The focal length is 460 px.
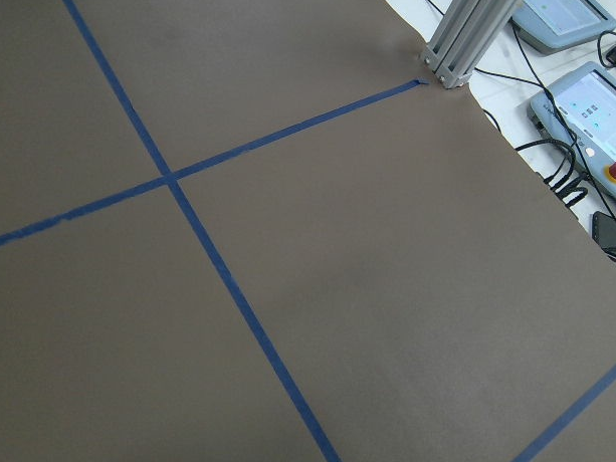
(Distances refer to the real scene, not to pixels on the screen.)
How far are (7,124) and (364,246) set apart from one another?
37.0 centimetres

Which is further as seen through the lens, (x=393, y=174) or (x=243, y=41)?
(x=243, y=41)

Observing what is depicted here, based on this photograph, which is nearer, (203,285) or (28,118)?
(203,285)

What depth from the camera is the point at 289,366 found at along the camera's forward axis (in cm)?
40.7

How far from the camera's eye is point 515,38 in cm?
86.3

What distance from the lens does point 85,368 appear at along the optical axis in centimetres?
37.2

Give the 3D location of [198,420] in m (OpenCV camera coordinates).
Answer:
(-0.087, 0.151, 0.372)

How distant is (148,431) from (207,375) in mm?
60

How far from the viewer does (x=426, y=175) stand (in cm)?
53.6

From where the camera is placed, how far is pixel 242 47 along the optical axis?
0.56 m

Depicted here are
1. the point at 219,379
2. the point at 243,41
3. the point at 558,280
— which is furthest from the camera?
the point at 243,41

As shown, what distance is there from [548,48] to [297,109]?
0.58 meters

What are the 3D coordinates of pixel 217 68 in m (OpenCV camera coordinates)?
(-0.105, -0.189, 0.540)

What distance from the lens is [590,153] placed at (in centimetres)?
72.1

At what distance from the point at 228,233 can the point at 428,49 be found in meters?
0.36

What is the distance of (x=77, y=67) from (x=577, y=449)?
62.9 centimetres

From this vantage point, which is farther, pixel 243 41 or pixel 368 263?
pixel 243 41

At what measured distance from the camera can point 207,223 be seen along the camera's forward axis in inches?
17.73

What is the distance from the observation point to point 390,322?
17.51 inches

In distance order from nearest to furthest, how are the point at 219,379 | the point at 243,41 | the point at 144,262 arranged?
the point at 219,379 → the point at 144,262 → the point at 243,41

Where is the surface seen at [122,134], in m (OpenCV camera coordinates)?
(-0.189, -0.099, 0.474)

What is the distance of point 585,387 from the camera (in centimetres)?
45.8

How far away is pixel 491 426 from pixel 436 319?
0.344 ft
